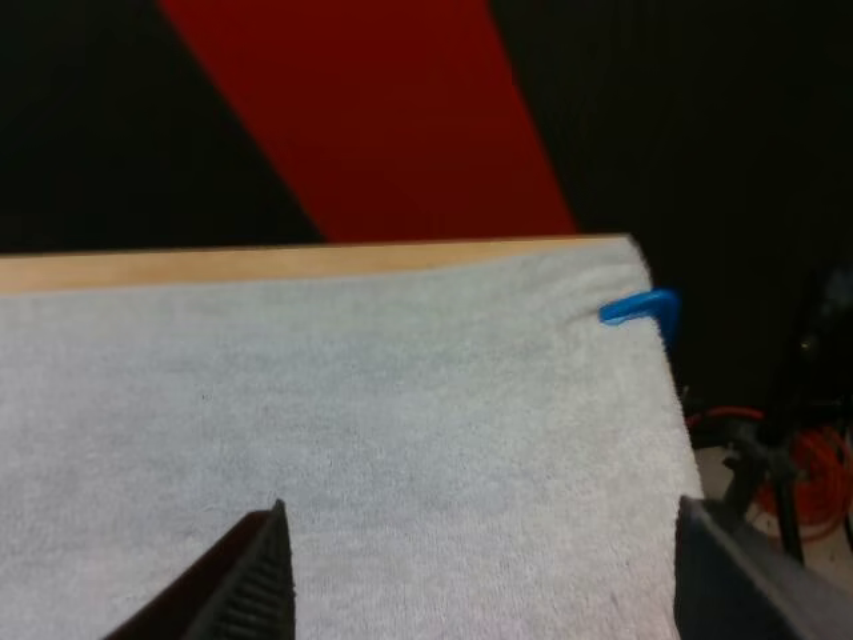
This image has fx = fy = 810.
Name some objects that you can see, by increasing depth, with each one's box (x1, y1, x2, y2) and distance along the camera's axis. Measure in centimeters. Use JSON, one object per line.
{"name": "gray cloth", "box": [0, 240, 700, 640], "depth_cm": 49.3}
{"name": "blue plastic clamp", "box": [598, 288, 681, 348], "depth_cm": 56.1}

